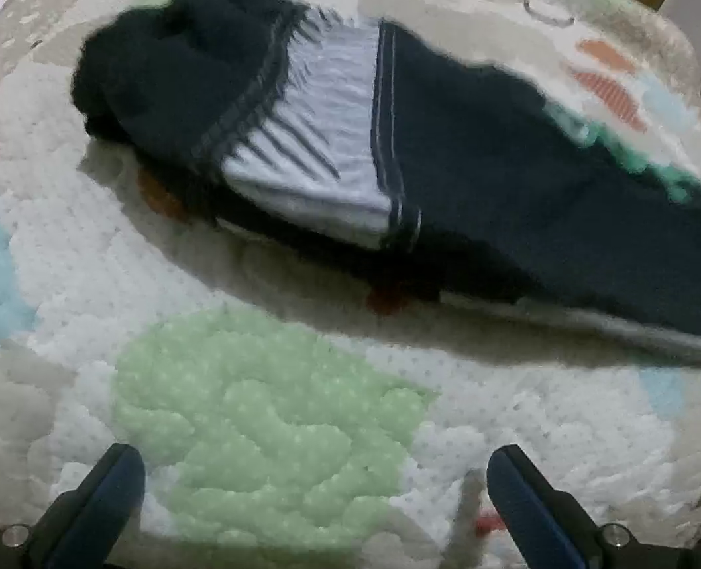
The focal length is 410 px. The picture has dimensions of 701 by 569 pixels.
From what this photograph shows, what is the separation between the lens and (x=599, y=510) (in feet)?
0.356

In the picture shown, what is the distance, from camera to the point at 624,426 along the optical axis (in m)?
0.123

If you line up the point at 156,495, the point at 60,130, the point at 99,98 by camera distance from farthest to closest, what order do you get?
the point at 60,130, the point at 99,98, the point at 156,495

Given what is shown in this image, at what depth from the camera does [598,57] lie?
0.330 m

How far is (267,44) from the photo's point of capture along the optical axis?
0.123 metres

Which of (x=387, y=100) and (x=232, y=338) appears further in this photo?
(x=387, y=100)

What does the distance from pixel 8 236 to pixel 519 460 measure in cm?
17.5

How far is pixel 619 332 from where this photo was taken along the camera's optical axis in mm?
120

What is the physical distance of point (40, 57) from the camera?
16.2 centimetres

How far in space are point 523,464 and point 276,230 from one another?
0.090m

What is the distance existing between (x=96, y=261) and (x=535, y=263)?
0.131 meters

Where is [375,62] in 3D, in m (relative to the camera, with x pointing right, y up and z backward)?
(0.011, 0.086, -0.141)

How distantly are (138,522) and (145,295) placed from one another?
6.5 cm

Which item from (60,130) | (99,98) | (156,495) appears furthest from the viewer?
(60,130)

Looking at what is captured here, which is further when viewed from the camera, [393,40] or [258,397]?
[393,40]

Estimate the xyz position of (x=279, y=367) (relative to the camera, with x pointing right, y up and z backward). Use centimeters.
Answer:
(-1.9, -2.2, -10.8)

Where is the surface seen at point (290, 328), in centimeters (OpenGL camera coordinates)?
(-1.7, -1.2, -11.4)

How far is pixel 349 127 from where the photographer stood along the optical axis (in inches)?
4.64

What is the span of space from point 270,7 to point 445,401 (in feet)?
0.530

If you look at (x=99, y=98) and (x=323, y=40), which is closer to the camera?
(x=99, y=98)

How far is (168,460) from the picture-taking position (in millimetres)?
92

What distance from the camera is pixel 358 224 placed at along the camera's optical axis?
9.9cm

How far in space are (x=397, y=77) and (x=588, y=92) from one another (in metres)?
0.232
